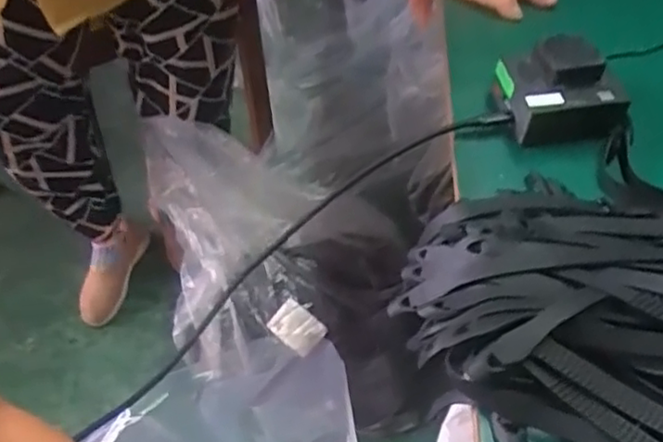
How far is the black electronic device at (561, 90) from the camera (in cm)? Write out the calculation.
Opposite edges: (514, 135), (621, 85)
Actual size ≈ 8.8 cm
Apparent size = √((621 − 514)² + (135 − 85)²) = 118 px
Focal length ≈ 660 px
Distance = focal length × actual size ÷ apparent size = 660 × 8.8 ÷ 118 = 49.2 cm
